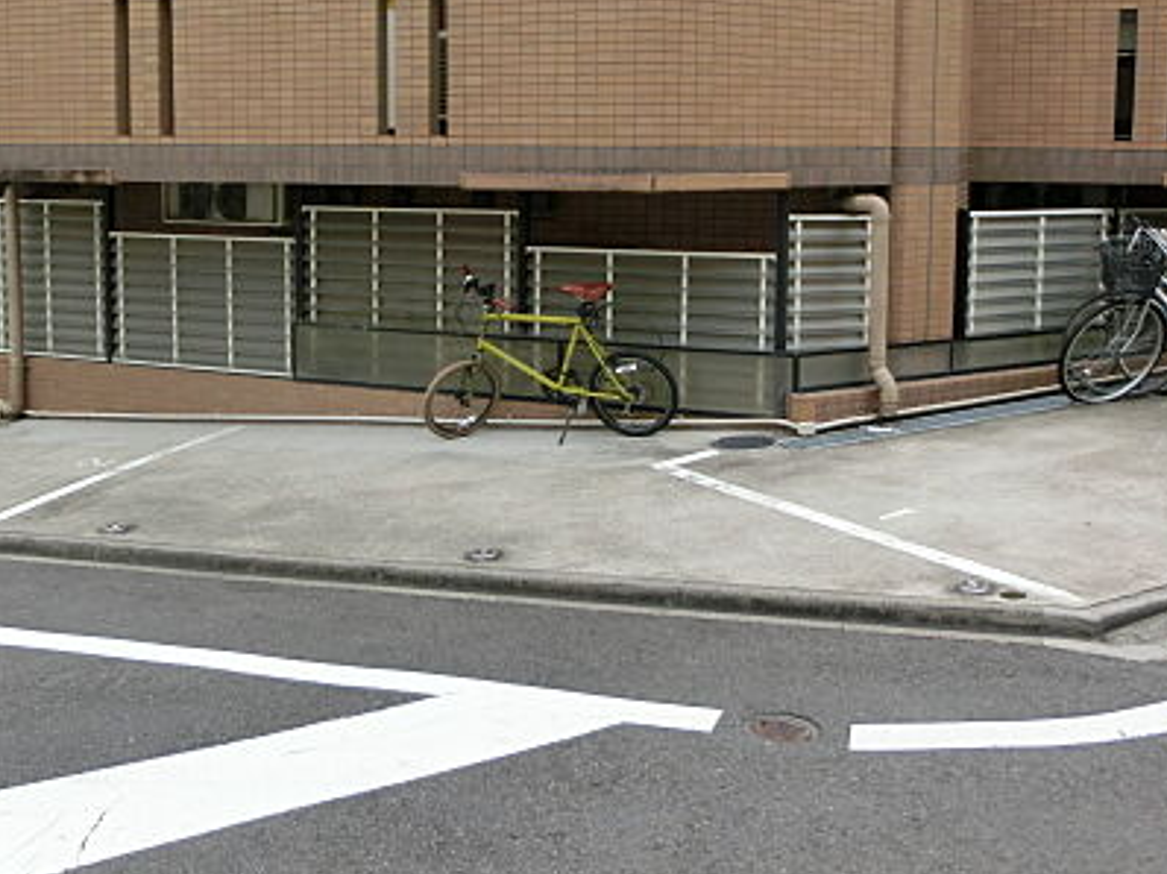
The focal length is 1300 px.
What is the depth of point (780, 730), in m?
3.50
